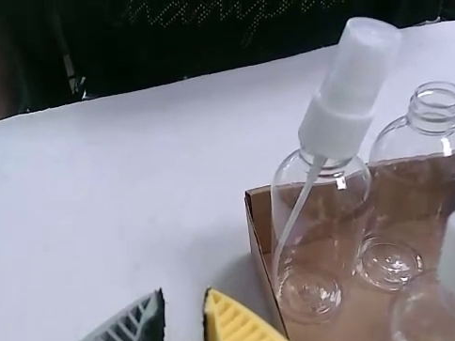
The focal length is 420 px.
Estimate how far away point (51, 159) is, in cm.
35.7
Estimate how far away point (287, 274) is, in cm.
21.9
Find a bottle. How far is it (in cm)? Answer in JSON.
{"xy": [319, 218], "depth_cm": 16.6}
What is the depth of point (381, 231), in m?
0.233
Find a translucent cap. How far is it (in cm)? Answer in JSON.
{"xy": [337, 117], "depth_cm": 14.0}
